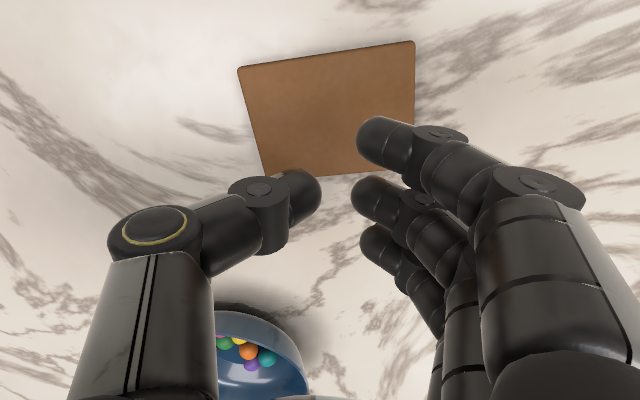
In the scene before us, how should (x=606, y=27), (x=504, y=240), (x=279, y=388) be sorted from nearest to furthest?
(x=504, y=240), (x=606, y=27), (x=279, y=388)

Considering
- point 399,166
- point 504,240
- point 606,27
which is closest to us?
point 504,240

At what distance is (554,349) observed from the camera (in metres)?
0.046

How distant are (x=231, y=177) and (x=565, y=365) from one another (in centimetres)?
25.2

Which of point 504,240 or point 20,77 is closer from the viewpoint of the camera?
point 504,240

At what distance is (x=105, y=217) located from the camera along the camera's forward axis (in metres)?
0.300

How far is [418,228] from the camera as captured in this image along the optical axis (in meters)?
0.124

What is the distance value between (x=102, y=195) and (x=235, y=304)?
0.180 m

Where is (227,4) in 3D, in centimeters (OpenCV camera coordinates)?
(-5.9, -12.5, 19.5)

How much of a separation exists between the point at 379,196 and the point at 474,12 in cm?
14.1

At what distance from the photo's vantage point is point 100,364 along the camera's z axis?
6.3cm

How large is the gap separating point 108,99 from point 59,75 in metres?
0.036

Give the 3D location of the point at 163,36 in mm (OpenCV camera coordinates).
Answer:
(-107, -112, 208)

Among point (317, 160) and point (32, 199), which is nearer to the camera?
point (317, 160)

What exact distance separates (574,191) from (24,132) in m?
0.365

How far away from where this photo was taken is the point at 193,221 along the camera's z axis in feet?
0.343

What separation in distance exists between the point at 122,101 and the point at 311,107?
0.484 ft

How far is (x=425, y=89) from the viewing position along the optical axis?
0.215m

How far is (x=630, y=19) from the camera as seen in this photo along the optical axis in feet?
0.606

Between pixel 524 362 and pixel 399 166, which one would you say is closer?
pixel 524 362

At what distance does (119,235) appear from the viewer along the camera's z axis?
96mm

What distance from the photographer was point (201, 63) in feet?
0.707

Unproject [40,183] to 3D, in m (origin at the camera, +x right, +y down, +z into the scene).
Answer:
(-0.260, -0.015, 0.283)
